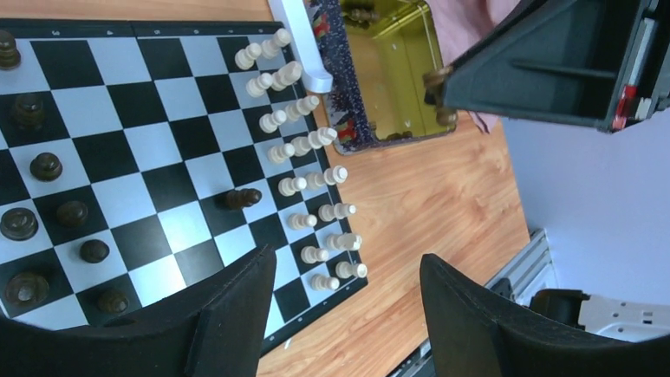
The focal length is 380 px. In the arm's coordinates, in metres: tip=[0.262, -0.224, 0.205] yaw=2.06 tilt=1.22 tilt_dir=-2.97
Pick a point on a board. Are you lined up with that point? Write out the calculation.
Board: at (156, 139)
Spot straight below the gripper: (192, 274)
Gap right in the image ~ -0.039 m
Gap up in the image ~ 0.097 m
Image right, in the arm's axes = (cos(yaw), sin(yaw)) = (cos(2.06), sin(2.06)) = (-0.470, 0.883)
Image up, in the arm's axes = (-sin(yaw), cos(yaw)) = (-0.883, -0.470)
Move = gap right * image right + gap up * image up = -0.039 * (-0.470, 0.883) + 0.097 * (-0.883, -0.470) = (-0.067, -0.080) m
Goal = tip + move = (0.262, -0.224) + (-0.067, -0.080) = (0.195, -0.304) m
Distance to move = sqrt((-0.067)**2 + (-0.080)**2) = 0.104 m
Lined up (within 0.02 m)? 0.104 >= 0.02, so no
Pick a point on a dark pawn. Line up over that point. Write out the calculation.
Dark pawn: at (0, 49)
Spot straight below the gripper: (192, 274)
Gap right in the image ~ -0.129 m
Gap up in the image ~ 0.119 m
Image right, in the arm's axes = (cos(yaw), sin(yaw)) = (cos(2.06), sin(2.06)) = (-0.470, 0.883)
Image up, in the arm's axes = (-sin(yaw), cos(yaw)) = (-0.883, -0.470)
Move = gap right * image right + gap up * image up = -0.129 * (-0.470, 0.883) + 0.119 * (-0.883, -0.470) = (-0.044, -0.170) m
Goal = tip + move = (0.262, -0.224) + (-0.044, -0.170) = (0.218, -0.394) m
Distance to move = sqrt((-0.044)**2 + (-0.170)**2) = 0.176 m
Lined up before the move (within 0.02 m)? 0.176 >= 0.02, so no
